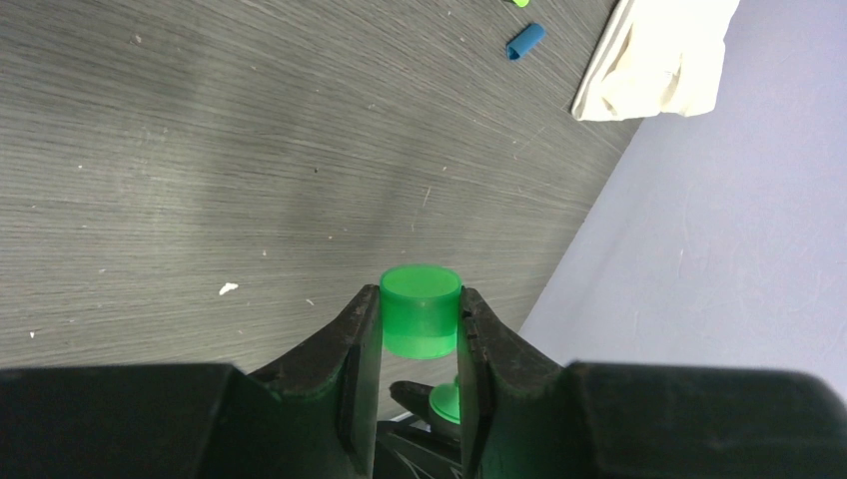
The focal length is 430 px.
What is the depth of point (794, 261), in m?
0.514
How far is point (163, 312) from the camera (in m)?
0.220
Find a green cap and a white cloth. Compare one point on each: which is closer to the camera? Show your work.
Green cap: at (419, 286), depth ≈ 13.1 cm
White cloth: at (657, 60), depth ≈ 44.6 cm
Depths: 13.1 < 44.6
Closer to the camera: green cap
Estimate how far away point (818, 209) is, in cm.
50.3
